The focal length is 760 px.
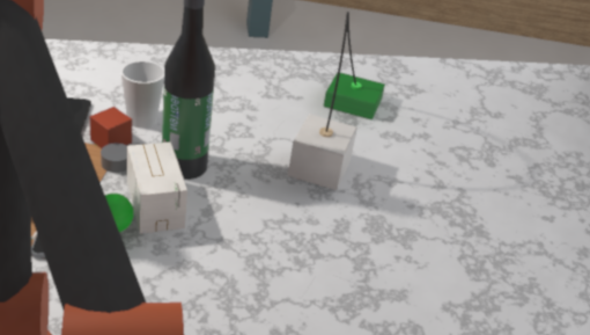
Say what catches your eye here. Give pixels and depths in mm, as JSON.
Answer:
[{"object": "box", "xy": [156, 187], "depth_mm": 1050}, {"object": "cup", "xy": [142, 93], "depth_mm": 1231}, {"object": "block", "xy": [111, 128], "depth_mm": 1185}]

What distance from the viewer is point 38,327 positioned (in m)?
0.769

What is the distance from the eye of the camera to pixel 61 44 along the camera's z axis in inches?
58.22

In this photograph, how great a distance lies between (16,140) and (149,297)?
1.347 ft

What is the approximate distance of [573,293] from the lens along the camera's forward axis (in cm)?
110.2

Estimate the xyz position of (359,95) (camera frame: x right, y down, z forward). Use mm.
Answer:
(117, -132, 1393)

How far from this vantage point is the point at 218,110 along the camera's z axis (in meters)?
1.359

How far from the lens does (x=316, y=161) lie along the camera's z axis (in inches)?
47.07

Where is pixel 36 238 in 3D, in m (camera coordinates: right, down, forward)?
(-0.356, 0.098, 1.024)

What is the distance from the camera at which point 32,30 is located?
66.9cm

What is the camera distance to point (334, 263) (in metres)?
1.082

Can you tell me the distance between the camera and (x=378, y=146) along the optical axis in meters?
1.333
